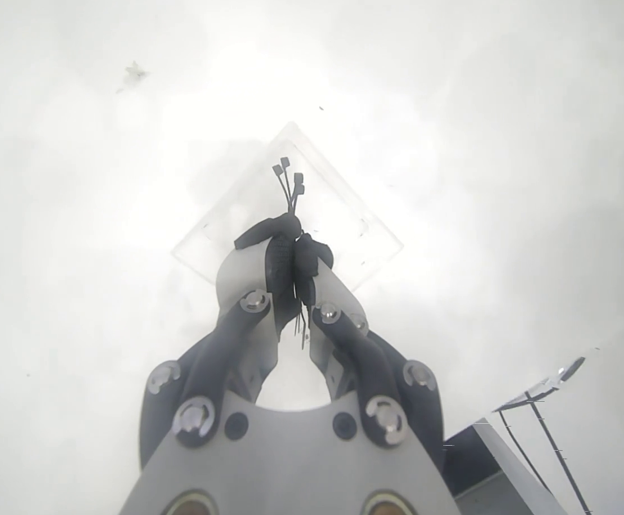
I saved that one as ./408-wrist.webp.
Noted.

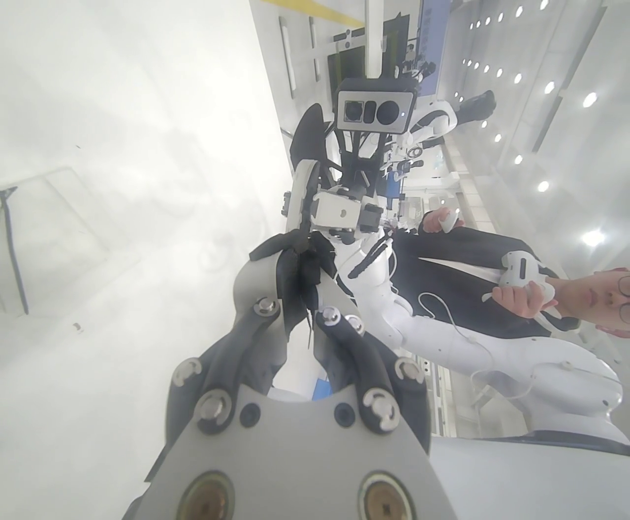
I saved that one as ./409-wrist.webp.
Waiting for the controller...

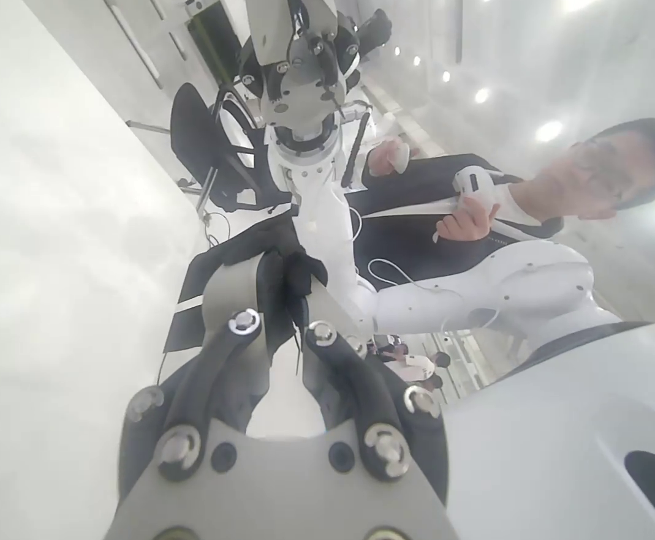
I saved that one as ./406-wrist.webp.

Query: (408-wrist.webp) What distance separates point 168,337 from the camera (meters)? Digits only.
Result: 0.193
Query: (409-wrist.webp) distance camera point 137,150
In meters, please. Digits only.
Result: 0.249
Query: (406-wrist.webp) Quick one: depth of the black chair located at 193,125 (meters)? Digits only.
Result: 1.064
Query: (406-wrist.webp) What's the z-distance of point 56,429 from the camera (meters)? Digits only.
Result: 0.244
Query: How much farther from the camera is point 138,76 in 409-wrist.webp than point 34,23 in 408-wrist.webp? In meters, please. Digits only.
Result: 0.128
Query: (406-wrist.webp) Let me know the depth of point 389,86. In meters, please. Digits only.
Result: 6.093
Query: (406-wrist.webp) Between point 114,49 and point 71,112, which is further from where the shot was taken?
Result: point 114,49
